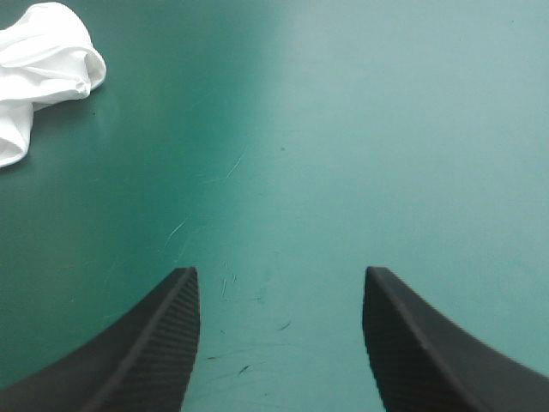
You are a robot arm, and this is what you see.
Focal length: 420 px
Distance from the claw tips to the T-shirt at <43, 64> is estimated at 14.0 in.
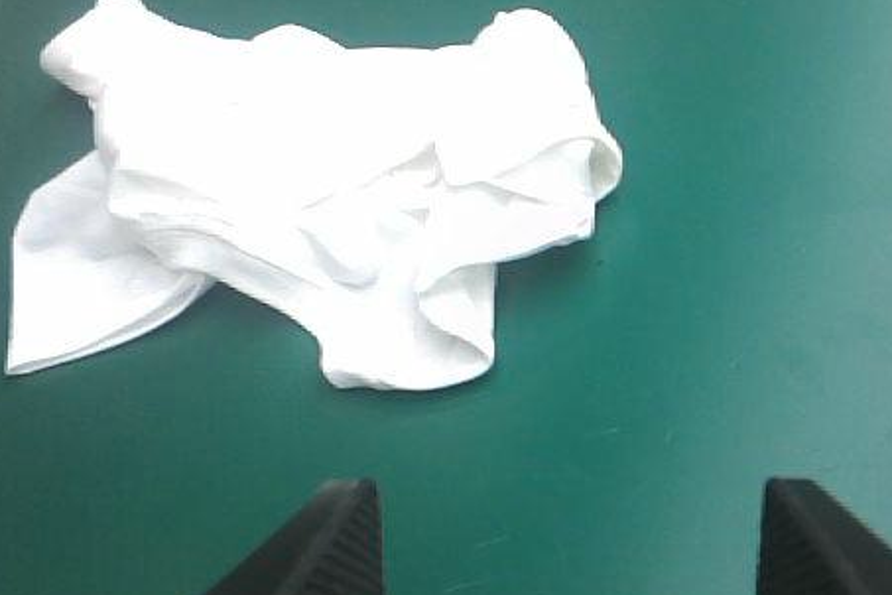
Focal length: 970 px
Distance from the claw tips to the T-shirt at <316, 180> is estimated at 16.0 in.
